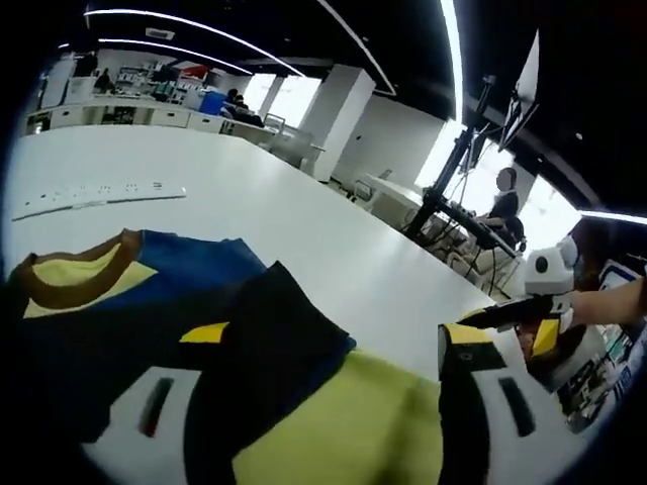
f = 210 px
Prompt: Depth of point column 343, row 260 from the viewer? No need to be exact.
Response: 27 cm.

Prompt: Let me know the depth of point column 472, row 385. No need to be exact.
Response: 5 cm.

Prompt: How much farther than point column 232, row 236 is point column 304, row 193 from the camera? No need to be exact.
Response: 26 cm.

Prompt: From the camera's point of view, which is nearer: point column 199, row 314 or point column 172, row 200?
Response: Point column 199, row 314.

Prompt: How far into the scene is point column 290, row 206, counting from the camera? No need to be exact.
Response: 36 cm.

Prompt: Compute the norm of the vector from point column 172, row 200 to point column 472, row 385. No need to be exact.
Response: 31 cm.

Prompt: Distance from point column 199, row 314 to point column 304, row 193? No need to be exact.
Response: 38 cm.

